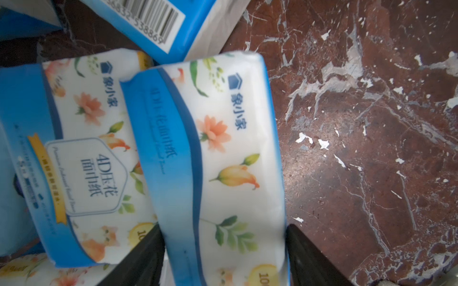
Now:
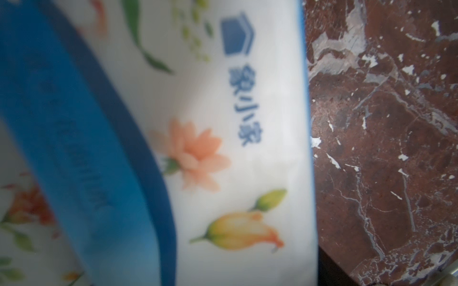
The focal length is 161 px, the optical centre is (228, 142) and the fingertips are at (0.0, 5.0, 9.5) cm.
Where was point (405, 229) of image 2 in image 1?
[407, 227]
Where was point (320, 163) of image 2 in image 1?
[328, 162]
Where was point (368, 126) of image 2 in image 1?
[368, 133]
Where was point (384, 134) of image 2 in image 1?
[382, 140]
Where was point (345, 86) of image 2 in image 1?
[348, 101]
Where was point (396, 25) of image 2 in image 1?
[386, 57]
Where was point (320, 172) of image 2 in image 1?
[328, 169]
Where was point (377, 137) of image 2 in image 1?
[376, 143]
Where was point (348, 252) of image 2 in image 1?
[355, 245]
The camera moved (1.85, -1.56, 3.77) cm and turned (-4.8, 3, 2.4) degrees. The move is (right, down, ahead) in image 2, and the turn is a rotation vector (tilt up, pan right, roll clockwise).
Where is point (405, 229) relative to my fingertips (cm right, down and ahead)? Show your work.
In image 1: (407, 227)
Lens distortion: small
Without the rotation = (407, 227) rotated by (4.8, -3, -2.4) degrees = (386, 200)
Shift in y = 200 − 229 = -29 px
Pixels from centre = 200 − 142 = 58 px
Depth = (focal length × move down − pixels from centre × move ahead) ÷ shift = (161 × (-1.56) − 58 × 3.77) ÷ (-29) = (-251.16 − 218.66) ÷ (-29) = -469.82 ÷ (-29) = 16.2 cm
Right of the camera ≈ 18.0 cm
Down from the camera ≈ 8.3 cm
From the fingertips = (right, down, depth) − fingertips = (18.0, 8.3, 16.2) − (0.0, 5.0, 9.5) = (18.0, 3.3, 6.7) cm
Would closing now pinch that exact spot? no
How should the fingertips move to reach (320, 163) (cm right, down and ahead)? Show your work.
In image 1: (328, 162)
Lens distortion: small
Without the rotation = (328, 162) rotated by (4.8, -3, -2.4) degrees = (317, 144)
Shift in y = 144 − 163 = -19 px
Pixels from centre = 144 − 142 = 2 px
Depth = (focal length × move down − pixels from centre × move ahead) ÷ shift = (161 × (-1.56) − 2 × 3.77) ÷ (-19) = (-251.16 − 7.54) ÷ (-19) = -258.7 ÷ (-19) = 13.6 cm
Right of the camera = (x − centre x) × depth ÷ focal length = (320 − 228) × 13.6 ÷ 161 = 7.8 cm
Down from the camera = (y − centre y) × depth ÷ focal length = (163 − 142) × 13.6 ÷ 161 = 1.8 cm
From the fingertips = (right, down, depth) − fingertips = (7.8, 1.8, 13.6) − (0.0, 5.0, 9.5) = (7.8, -3.2, 4.1) cm
Would closing now pinch that exact spot? no
